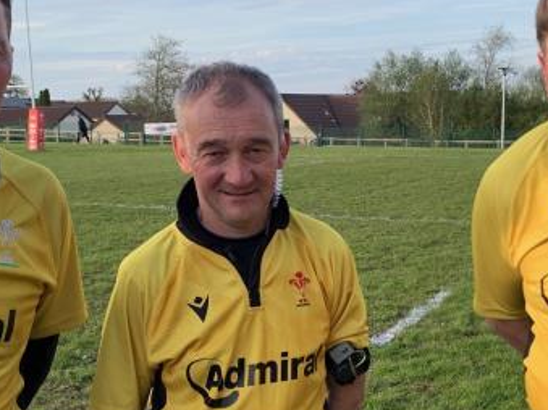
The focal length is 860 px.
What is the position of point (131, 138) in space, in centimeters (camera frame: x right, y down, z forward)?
(-1023, -479, 6236)

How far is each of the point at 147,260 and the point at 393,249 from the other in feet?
27.4

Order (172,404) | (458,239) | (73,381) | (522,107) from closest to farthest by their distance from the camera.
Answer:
(172,404)
(73,381)
(458,239)
(522,107)

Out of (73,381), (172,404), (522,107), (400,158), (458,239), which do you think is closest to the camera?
(172,404)

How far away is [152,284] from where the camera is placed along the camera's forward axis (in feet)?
7.74

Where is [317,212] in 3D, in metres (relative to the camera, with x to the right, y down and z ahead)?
(0.73, 0.13, 14.36)

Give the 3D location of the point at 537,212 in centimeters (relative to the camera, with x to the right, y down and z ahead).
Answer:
(71, 2, 231)

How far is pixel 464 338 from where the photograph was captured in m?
6.64

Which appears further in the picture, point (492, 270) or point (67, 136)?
point (67, 136)

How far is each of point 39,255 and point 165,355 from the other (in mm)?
452

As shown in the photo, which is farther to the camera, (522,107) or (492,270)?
(522,107)

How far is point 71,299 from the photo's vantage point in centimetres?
262

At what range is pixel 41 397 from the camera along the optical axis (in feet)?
17.8

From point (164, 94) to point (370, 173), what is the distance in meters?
49.6

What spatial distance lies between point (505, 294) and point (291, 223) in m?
0.69

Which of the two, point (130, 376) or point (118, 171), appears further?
point (118, 171)

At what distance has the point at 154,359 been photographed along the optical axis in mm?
2340

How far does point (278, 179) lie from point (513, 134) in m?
55.7

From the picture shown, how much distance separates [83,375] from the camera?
579 centimetres

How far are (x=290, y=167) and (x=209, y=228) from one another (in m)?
23.4

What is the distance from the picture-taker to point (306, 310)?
2.41 m

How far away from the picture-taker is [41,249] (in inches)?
94.4

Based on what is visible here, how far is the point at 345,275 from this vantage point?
2.53m
